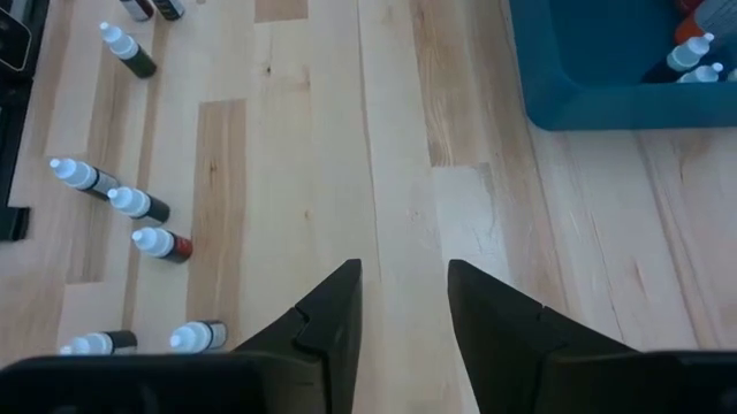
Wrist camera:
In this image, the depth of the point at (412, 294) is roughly 25 cm.
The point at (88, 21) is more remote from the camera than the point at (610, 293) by 8 cm.
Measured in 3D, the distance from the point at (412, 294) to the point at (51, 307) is 25 cm.
